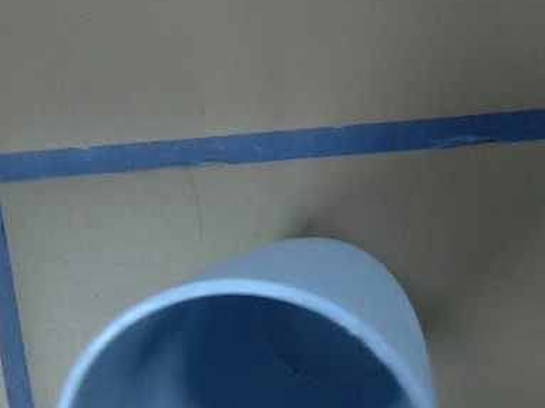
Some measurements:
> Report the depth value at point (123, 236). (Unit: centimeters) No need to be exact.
24 cm, roughly.
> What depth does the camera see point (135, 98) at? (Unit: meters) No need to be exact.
The camera is 0.23 m from point (135, 98).
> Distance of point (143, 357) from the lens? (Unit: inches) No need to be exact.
Approximately 6 in.
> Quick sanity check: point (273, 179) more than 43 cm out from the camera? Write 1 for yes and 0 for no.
0
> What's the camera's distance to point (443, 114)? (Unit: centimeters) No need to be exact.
It's 21 cm away.
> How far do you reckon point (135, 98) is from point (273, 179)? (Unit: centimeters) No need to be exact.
It's about 5 cm.
